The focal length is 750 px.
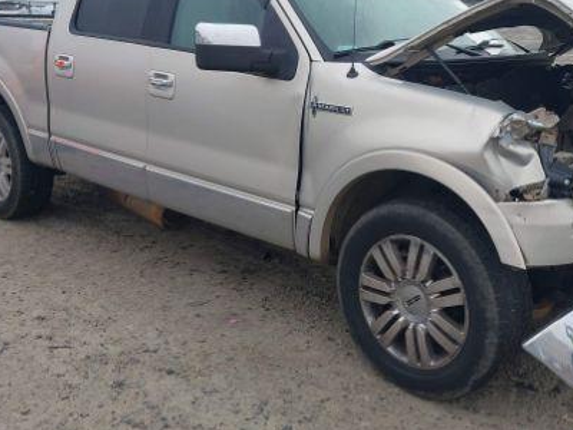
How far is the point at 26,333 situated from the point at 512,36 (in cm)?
318

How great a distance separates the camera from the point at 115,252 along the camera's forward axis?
523 centimetres

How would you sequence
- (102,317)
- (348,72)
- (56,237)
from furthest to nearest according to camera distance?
(56,237)
(102,317)
(348,72)

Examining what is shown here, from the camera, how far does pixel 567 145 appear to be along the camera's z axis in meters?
3.50

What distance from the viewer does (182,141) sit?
4.21m

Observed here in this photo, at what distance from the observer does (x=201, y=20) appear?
4172 millimetres

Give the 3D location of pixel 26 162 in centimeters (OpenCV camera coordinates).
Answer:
(-189, -38, 550)

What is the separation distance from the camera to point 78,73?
15.7 feet

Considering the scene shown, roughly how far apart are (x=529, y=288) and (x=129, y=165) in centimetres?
252

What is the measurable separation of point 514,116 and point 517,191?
1.00 feet

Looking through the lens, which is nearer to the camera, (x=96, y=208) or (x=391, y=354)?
(x=391, y=354)

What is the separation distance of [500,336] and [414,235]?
0.55m

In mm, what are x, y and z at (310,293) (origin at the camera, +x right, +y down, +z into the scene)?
(145, 474, 4611)

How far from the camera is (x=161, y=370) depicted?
12.1ft

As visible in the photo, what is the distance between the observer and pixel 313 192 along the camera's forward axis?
12.0 feet

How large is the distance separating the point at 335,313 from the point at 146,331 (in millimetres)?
1066

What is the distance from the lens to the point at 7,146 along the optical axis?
5.53m

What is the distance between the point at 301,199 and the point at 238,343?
85cm

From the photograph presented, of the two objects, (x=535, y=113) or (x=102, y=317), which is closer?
(x=535, y=113)

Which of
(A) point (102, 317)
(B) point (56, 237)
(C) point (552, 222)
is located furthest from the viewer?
(B) point (56, 237)

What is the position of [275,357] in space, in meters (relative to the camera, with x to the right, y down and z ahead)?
(-0.05, 0.72, 3.84)

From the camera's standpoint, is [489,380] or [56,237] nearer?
[489,380]

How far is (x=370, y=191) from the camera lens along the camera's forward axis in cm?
368
